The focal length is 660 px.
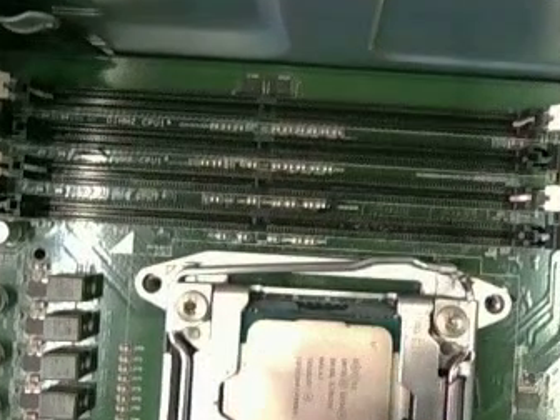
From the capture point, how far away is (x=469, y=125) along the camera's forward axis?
179mm

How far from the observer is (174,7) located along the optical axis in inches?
6.24

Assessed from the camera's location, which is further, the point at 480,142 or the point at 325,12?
the point at 480,142

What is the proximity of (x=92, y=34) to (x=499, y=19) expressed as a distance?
109mm

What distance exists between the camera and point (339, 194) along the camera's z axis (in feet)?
0.598

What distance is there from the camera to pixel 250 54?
0.186 meters

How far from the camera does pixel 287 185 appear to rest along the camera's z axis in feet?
0.603

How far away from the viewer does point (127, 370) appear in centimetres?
18.7

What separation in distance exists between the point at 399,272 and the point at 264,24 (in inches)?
2.94

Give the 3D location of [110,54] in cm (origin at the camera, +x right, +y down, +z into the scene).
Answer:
(-4.7, -4.4, 19.1)

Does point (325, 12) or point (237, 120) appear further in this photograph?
point (237, 120)

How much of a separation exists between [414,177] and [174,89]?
0.071m

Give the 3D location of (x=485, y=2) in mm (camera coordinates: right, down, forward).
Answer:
(42, -43, 132)

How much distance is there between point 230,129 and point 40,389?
8.9 centimetres

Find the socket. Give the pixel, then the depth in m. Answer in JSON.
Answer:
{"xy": [320, 402], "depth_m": 0.175}

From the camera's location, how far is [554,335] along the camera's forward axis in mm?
178

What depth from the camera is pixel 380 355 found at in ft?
0.571
